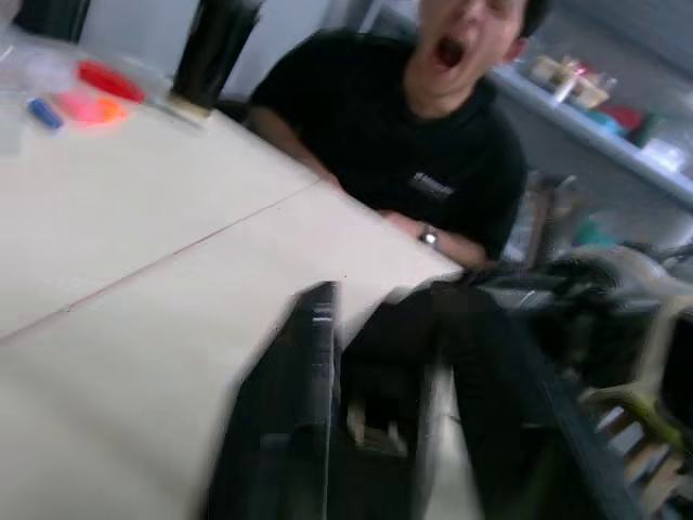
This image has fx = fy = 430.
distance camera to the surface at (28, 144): 32.0 centimetres.
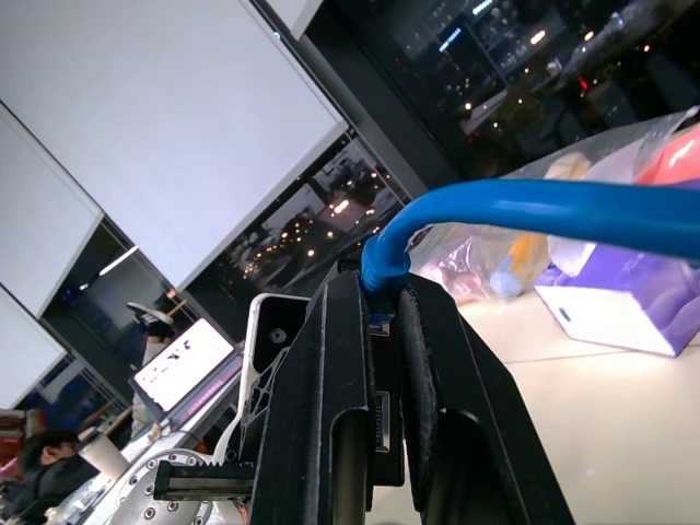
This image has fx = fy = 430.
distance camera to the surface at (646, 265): 27.7 centimetres.
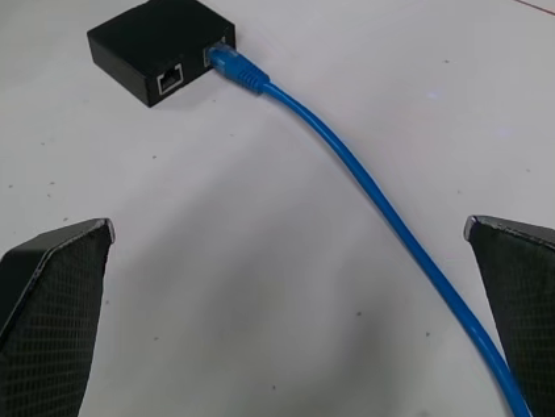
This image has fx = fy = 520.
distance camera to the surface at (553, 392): 7.8 centimetres.
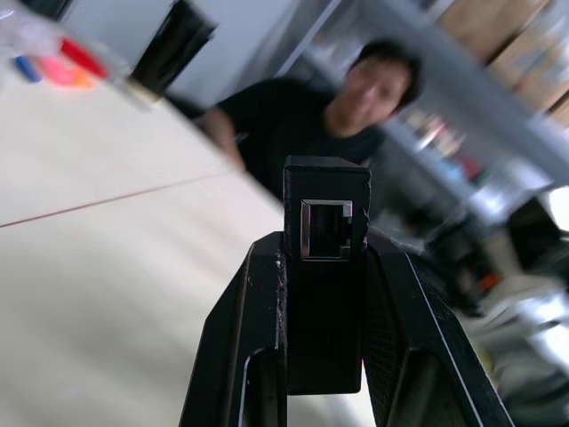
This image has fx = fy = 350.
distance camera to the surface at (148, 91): 61.7 centimetres.
